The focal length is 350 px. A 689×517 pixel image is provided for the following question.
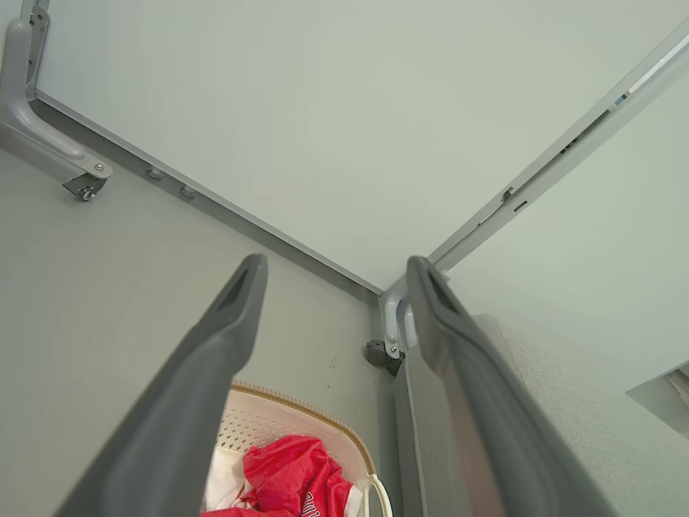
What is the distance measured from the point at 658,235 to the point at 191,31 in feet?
3.79

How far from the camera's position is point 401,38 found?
625 millimetres

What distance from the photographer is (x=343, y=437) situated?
1.723ft

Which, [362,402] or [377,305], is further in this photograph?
[377,305]

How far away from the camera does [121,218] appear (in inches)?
27.45

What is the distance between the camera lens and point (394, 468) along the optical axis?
0.72 metres

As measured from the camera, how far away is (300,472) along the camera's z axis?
0.47 meters

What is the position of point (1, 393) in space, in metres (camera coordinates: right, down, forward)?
(-0.435, 0.172, 0.410)

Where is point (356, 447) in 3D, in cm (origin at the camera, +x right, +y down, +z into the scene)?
(1.7, 27.6, 52.0)

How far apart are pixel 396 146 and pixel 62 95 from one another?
703 mm

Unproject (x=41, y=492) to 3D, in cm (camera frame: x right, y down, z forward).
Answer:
(-35.4, 27.5, 38.2)

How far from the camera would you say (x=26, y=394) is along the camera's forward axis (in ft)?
1.40

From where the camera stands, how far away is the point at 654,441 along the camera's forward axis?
2.178 feet

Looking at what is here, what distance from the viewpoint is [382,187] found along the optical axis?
31.74 inches

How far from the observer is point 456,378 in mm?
75

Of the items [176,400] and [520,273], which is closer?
[176,400]

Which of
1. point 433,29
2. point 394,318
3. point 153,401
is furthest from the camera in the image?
point 394,318

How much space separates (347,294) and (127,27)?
0.79 m

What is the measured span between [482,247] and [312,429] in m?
0.62

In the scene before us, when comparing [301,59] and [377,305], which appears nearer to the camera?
[301,59]

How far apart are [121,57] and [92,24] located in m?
0.07

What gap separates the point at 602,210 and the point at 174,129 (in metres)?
0.99

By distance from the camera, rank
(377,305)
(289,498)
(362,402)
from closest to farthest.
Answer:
1. (289,498)
2. (362,402)
3. (377,305)
